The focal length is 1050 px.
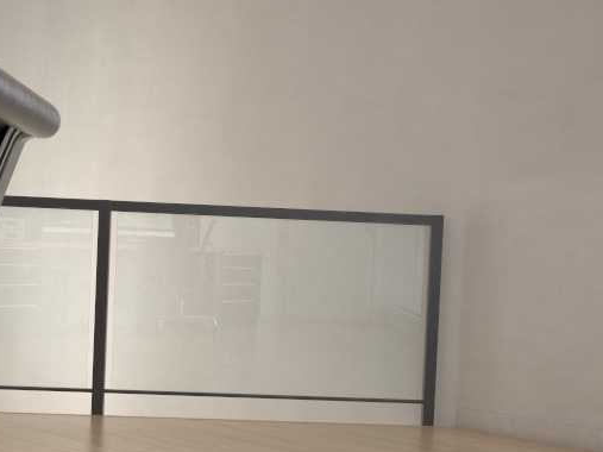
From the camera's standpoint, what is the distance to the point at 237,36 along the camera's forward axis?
6074 mm

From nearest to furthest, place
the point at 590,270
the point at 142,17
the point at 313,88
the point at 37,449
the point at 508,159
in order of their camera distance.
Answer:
the point at 37,449, the point at 590,270, the point at 508,159, the point at 313,88, the point at 142,17

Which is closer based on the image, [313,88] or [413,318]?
[413,318]

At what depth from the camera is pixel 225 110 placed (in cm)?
612

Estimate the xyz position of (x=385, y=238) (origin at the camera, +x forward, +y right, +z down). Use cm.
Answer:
(500, 40, 6)

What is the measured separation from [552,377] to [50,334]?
7.56ft

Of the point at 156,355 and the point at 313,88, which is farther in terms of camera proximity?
the point at 313,88

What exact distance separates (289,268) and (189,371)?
2.22 ft

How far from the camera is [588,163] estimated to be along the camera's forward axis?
460cm

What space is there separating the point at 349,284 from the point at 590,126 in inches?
51.5

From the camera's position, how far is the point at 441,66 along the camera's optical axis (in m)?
5.13

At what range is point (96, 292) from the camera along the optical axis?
192 inches

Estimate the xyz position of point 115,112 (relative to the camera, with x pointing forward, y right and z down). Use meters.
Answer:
(6.78, -1.18, -0.72)

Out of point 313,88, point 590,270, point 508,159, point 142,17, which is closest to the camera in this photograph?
point 590,270

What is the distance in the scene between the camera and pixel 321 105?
5631mm

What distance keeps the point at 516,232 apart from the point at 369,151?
3.14 feet

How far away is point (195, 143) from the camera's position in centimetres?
627

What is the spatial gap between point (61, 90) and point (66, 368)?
2819 mm

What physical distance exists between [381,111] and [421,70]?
0.30m

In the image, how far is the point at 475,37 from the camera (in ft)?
16.4

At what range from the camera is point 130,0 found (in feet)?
22.1

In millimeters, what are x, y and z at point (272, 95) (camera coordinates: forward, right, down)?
(5872, -157, -718)

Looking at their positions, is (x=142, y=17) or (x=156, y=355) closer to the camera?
(x=156, y=355)
